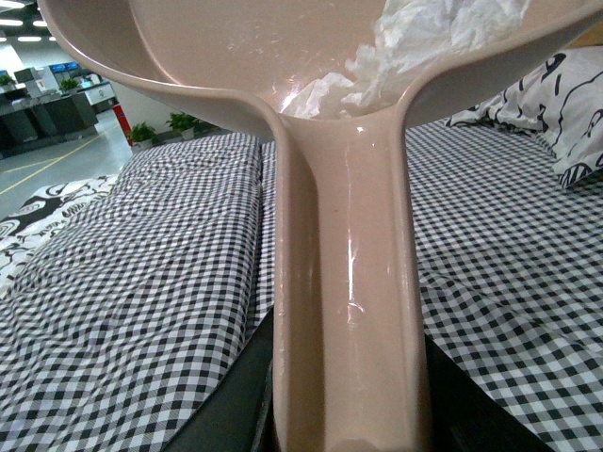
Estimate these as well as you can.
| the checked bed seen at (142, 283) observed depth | 62.7 cm. |
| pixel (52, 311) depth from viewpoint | 59.8 cm. |
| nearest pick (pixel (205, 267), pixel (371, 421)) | Pixel (371, 421). |
